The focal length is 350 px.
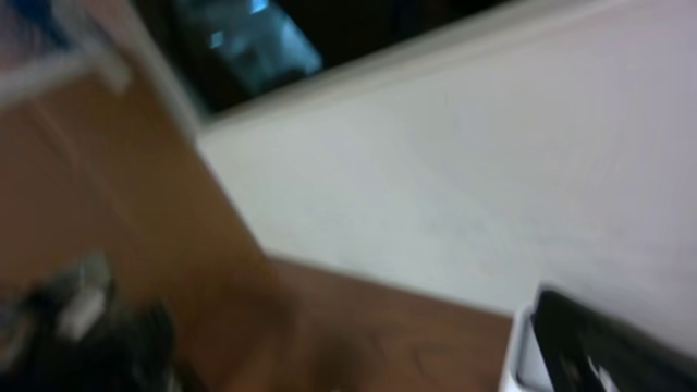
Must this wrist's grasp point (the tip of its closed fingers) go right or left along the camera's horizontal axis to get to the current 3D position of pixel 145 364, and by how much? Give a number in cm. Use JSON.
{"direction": "left", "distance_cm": 4.5}

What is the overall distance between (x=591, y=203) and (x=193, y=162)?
803 mm

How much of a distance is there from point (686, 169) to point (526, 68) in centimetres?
13.8

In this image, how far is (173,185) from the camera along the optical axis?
83.2 centimetres

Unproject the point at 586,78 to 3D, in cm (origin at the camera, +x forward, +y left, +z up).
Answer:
(26.7, -18.4, 8.8)

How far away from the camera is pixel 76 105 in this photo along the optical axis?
70.5 cm

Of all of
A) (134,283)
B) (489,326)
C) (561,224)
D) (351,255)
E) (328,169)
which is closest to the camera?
(561,224)

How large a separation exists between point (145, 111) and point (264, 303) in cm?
49.9

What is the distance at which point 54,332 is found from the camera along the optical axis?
313mm

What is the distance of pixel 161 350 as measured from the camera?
85 mm

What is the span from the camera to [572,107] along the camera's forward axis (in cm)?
28.4

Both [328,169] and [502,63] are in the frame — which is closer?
[502,63]

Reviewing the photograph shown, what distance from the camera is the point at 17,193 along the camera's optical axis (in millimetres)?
660

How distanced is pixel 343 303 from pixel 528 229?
37.2cm

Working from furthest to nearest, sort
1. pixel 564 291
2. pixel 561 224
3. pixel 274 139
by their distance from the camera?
pixel 274 139
pixel 564 291
pixel 561 224

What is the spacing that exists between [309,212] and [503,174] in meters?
0.396

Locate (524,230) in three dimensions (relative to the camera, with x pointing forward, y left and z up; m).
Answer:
(0.388, -0.197, -0.040)

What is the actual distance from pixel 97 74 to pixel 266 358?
662 mm

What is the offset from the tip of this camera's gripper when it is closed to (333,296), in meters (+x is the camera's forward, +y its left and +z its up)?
(0.586, 0.022, -0.162)

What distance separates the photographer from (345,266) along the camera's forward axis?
0.717 metres

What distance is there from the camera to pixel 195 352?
73.2 centimetres

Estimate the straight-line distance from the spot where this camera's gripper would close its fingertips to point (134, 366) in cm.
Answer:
4.9

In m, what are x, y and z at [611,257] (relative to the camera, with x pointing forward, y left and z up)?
(0.343, -0.261, -0.062)

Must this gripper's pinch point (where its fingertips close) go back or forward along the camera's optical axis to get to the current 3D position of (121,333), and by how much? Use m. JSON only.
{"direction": "back", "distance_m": 0.021}

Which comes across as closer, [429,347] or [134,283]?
[429,347]

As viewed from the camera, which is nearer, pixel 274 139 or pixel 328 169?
pixel 328 169

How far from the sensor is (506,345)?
44.2 centimetres
